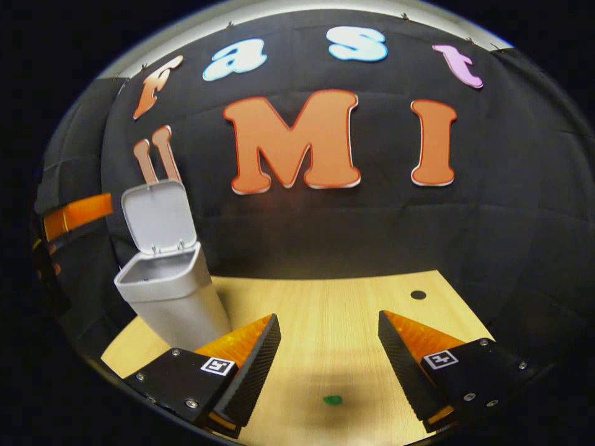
estimated depth of the light wood-grain bench at 332,310 (cm): 54
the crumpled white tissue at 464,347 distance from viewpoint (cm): Not visible.
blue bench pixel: Can't see any blue bench.
point 292,215 range from camera (cm): 61
point 460,312 z-depth (cm): 40
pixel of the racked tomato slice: Not in frame.
